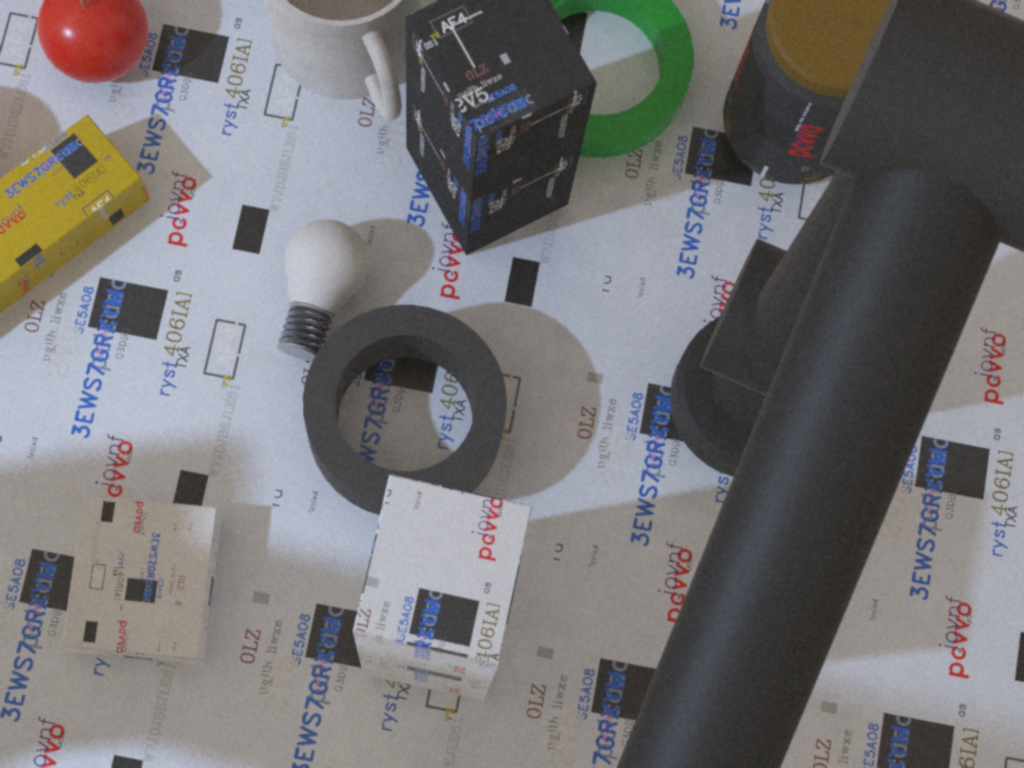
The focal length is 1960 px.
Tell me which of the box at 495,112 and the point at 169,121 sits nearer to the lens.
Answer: The box at 495,112.
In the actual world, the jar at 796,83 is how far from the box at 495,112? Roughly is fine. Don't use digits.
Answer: Eighteen centimetres.
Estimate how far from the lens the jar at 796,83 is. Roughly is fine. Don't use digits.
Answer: One hundred three centimetres.
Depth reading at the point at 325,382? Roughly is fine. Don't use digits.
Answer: One hundred six centimetres.
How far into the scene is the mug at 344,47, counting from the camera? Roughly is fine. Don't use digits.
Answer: One hundred eight centimetres.
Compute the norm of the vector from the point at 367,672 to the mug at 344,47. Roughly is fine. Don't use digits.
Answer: Thirty-four centimetres.
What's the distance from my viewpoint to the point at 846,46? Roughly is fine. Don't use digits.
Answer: One hundred two centimetres.
